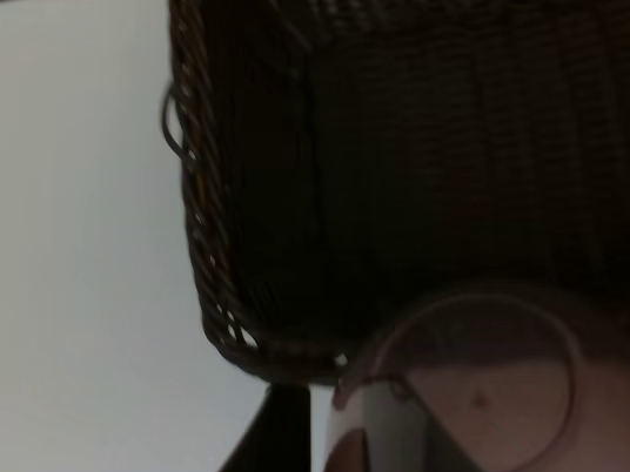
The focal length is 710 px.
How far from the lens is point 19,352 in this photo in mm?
368

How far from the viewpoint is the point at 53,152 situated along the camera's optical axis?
37.7 cm

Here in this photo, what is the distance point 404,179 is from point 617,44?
0.114 m

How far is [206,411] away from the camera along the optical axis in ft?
1.138

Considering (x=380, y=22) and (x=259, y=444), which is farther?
(x=380, y=22)

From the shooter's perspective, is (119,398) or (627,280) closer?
(627,280)

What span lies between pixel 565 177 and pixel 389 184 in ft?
0.262

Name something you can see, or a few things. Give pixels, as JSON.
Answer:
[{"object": "cup", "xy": [496, 412]}]

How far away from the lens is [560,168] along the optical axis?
32.5 cm

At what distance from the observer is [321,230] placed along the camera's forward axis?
0.339 metres

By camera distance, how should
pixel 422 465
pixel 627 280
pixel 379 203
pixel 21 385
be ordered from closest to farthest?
pixel 422 465, pixel 627 280, pixel 379 203, pixel 21 385

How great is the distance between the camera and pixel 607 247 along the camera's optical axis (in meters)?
0.315

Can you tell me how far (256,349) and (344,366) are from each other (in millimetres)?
31

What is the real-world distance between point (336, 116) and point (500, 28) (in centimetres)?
8.8

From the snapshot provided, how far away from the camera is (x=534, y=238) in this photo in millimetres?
323

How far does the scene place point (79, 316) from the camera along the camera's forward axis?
36.4 centimetres

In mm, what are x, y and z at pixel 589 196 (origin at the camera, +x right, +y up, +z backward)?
(124, 18, -321)

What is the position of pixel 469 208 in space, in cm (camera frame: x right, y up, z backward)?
(7.2, 1.3, -33.1)
